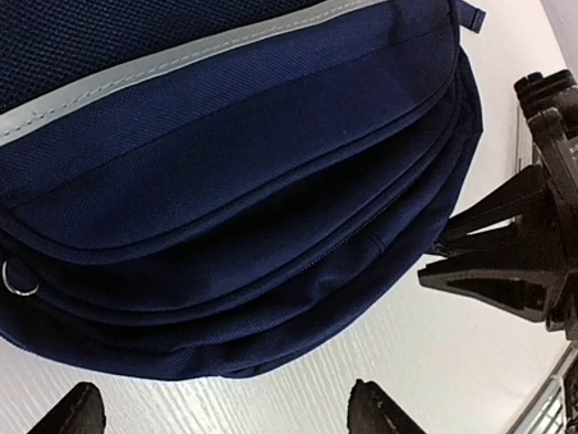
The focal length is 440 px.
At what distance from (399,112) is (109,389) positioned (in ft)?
0.65

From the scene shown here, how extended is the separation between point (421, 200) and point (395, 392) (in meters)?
0.18

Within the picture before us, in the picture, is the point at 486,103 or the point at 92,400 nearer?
the point at 92,400

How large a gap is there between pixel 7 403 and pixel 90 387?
149 millimetres

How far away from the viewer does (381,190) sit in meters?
0.18

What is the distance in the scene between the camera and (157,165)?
0.414ft

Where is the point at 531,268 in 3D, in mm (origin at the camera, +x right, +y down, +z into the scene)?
(117, 26, 189)

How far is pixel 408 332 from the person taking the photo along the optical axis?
315 mm

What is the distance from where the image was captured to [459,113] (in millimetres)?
216

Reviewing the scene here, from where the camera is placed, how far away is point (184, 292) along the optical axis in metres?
0.14

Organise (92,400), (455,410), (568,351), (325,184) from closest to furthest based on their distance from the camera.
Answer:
1. (92,400)
2. (325,184)
3. (455,410)
4. (568,351)

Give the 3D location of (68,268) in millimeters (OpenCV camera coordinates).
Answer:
(-67, 17, 122)

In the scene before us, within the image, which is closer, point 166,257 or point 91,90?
point 91,90

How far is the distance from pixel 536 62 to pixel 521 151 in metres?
0.15

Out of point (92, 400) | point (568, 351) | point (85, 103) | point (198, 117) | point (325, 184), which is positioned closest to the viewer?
point (92, 400)

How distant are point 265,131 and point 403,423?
0.329 feet

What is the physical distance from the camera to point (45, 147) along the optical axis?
107mm

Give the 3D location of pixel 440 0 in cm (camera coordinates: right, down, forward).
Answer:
(8.2, -10.9, 19.8)

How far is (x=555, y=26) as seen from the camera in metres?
0.51

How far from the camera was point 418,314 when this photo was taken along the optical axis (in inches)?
12.63

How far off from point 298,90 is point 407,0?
80mm

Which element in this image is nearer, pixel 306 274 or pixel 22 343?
pixel 22 343

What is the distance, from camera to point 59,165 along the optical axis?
4.33 inches
